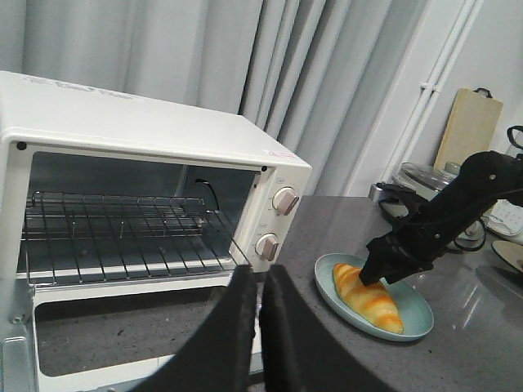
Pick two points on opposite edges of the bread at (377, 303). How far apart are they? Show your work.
Actual size ≈ 13.4 cm
Edge pixels: (332, 271), (402, 322)
Size in pixels = √((402 − 332)² + (322 − 271)²) = 87 px
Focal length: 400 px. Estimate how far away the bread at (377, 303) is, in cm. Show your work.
Depth = focal length × actual size ÷ size in pixels = 400 × 13.4 ÷ 87 = 61.6 cm
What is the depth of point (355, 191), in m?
1.143
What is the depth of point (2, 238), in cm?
38.3
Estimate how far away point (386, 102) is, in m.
1.028
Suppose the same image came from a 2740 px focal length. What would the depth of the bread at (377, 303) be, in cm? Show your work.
Depth = focal length × actual size ÷ size in pixels = 2740 × 13.4 ÷ 87 = 422.0 cm
